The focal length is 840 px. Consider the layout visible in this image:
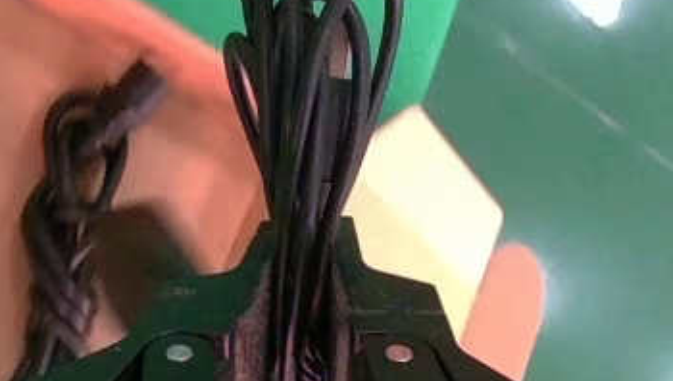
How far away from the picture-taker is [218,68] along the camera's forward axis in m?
0.37

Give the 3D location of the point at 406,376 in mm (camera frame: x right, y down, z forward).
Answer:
(9, 24, 108)

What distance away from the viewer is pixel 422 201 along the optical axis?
18.20 inches

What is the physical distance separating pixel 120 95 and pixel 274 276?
0.25 meters

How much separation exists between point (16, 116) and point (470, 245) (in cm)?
25.8

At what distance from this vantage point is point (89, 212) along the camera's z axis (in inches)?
14.02

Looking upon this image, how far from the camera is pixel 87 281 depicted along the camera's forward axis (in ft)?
1.18

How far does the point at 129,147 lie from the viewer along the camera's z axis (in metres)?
0.39

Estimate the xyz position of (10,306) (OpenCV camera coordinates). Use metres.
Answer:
(-0.142, 0.050, 0.350)

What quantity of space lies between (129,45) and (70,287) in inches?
4.42

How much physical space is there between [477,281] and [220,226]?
0.16 meters

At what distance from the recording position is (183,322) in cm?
11.7

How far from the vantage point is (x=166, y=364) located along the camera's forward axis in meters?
0.11

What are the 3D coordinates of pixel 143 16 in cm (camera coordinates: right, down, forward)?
(-8.2, -7.3, 35.1)

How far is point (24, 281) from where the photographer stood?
1.163ft

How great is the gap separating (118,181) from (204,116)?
0.199ft

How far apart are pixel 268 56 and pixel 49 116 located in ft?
0.80

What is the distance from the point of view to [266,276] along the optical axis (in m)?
0.14
